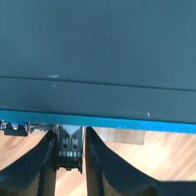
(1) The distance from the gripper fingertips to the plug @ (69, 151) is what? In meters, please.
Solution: 0.026 meters
